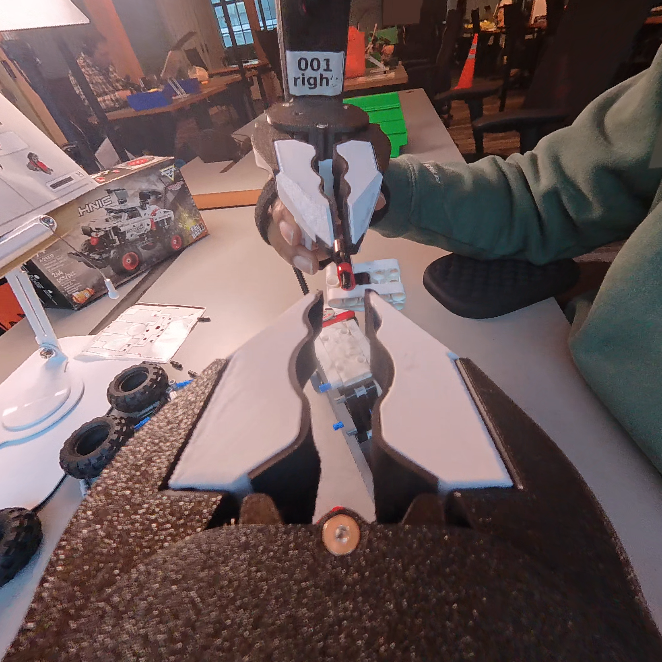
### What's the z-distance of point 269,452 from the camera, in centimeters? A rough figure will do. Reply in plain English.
From the viewpoint of this photo, point 269,452 is 7 cm away.

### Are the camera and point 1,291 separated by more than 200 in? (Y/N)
N

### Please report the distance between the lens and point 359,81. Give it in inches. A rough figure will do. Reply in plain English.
Point 359,81 sits 97 in from the camera.

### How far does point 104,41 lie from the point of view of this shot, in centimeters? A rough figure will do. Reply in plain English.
The z-distance from the camera to point 104,41 is 294 cm.

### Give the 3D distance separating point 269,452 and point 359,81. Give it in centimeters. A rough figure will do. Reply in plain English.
The real-world distance between point 269,452 and point 359,81 is approximately 307 cm.

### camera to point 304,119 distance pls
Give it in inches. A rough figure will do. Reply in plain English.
The camera is separated from point 304,119 by 9 in.

